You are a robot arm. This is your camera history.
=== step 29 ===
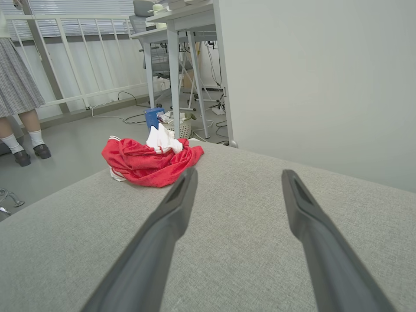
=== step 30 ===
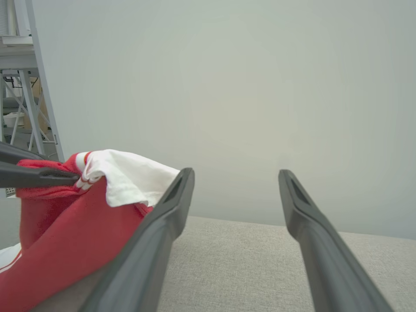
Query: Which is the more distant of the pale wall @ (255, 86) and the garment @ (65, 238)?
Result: pale wall
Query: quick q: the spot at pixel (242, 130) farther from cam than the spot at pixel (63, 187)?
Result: Yes.
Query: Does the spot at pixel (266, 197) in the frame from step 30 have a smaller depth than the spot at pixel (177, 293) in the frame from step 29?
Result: No.
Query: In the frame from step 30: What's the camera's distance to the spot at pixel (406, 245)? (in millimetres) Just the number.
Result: 346
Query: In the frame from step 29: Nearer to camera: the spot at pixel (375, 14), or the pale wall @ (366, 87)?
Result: spot at pixel (375, 14)
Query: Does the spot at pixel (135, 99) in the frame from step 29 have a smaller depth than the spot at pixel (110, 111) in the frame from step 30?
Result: No.
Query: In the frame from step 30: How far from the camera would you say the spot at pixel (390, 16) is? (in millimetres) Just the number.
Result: 380
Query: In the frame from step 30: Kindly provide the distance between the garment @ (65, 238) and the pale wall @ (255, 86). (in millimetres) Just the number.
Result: 465
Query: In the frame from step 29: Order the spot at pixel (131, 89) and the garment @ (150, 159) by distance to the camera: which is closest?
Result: garment @ (150, 159)
